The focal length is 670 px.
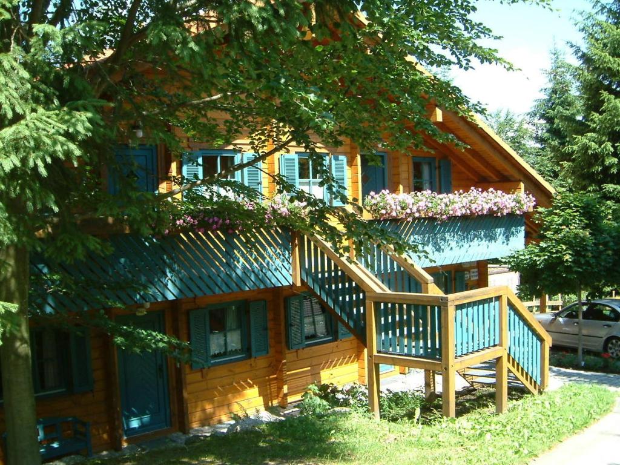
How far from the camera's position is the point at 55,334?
35.3ft

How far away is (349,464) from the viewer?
8.12 metres

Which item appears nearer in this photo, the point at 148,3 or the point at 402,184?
the point at 148,3

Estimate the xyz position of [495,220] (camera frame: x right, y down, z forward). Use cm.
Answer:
(437, -29, 1580)

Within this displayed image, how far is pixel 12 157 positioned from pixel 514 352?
870 cm

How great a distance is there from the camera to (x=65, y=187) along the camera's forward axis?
270 inches

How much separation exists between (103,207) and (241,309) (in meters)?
6.86

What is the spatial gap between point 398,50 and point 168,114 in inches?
142

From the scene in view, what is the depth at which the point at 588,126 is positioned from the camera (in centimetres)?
1978

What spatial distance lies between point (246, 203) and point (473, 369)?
5832mm

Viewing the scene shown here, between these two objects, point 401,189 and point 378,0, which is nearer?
point 378,0

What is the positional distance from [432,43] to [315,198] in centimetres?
363

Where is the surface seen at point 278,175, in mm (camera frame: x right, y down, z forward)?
(-421, -759, 8891)

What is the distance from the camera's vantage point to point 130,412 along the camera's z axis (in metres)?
11.7

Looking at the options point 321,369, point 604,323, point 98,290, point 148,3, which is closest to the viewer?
point 148,3

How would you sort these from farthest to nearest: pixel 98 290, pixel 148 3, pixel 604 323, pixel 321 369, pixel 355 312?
pixel 604 323 → pixel 321 369 → pixel 355 312 → pixel 98 290 → pixel 148 3

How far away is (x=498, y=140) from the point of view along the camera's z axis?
1574cm

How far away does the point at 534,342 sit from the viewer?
463 inches

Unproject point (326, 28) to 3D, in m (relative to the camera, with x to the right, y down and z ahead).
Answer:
(0.19, -2.27, 7.48)

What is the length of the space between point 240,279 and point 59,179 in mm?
4728

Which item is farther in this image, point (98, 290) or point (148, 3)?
point (98, 290)

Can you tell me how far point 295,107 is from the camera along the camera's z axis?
7.36m

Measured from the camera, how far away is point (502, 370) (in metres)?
10.8
